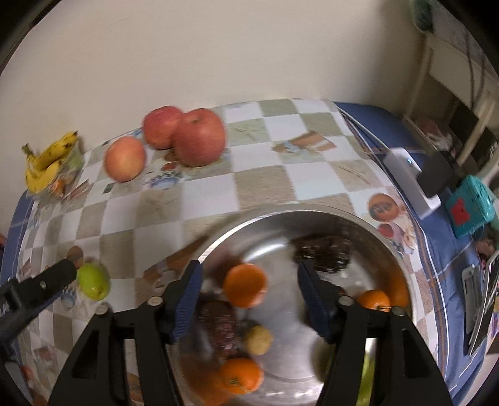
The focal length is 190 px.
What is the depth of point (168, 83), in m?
0.271
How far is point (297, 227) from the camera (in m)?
0.181
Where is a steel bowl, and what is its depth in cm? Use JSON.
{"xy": [281, 214], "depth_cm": 17.4}
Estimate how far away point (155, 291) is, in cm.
17.6
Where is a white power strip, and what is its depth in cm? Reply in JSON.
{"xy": [412, 181], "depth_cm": 19.8}
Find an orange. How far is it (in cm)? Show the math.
Position in the image: (246, 284)
Edge pixels: (224, 278), (265, 293)
Apparent size = √((265 − 224)² + (293 − 278)²) = 44 px
Physical size ≈ 3.6 cm
Depth = focal length × physical size ÷ apparent size = 190 × 3.6 ÷ 44 = 15.5 cm
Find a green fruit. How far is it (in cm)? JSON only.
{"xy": [94, 281], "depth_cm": 14.9}
